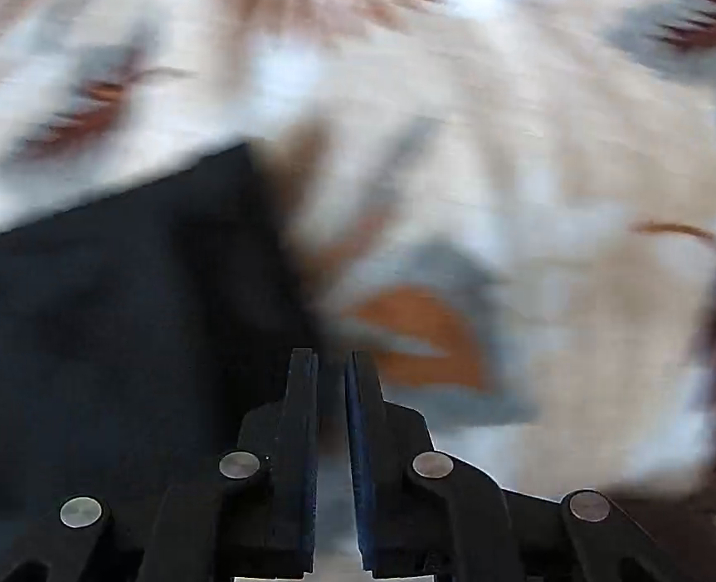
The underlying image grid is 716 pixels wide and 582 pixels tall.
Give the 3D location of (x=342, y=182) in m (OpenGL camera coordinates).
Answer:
(-0.006, 0.039, -0.180)

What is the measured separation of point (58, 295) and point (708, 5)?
12.06 inches

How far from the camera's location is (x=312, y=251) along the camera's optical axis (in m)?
0.173

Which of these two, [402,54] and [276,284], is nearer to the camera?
[276,284]

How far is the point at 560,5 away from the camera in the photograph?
19.1 centimetres

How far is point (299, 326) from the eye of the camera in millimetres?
155

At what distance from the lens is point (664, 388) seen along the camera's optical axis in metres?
0.134

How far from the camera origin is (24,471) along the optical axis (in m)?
0.135

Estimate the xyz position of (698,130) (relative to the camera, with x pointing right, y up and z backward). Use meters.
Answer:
(0.130, 0.055, -0.154)

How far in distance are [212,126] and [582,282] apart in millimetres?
156

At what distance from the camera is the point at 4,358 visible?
15.3 centimetres

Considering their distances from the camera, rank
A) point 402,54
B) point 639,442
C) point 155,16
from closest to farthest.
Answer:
point 639,442 → point 402,54 → point 155,16

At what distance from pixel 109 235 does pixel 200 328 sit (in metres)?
0.057

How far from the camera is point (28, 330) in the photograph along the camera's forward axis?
0.509 ft

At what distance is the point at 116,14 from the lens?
0.264 m

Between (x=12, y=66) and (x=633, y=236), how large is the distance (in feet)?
1.286

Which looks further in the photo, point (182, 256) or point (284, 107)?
point (284, 107)

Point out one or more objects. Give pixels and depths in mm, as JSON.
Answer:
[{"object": "pants", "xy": [41, 324], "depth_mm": 155}]
